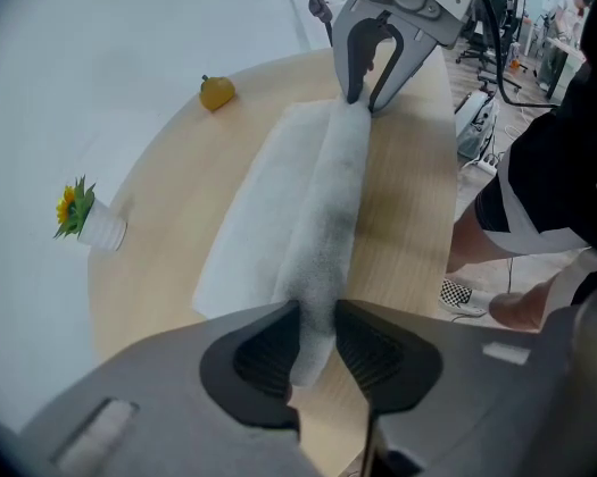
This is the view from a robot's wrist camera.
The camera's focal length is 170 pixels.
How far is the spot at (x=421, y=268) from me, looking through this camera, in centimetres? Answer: The camera is 10.4 centimetres from the spot at (x=421, y=268).
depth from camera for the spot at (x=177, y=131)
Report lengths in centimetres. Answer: Looks like 42.3 centimetres.
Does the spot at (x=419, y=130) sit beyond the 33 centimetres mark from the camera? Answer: No.
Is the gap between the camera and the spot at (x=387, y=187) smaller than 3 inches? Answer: No.
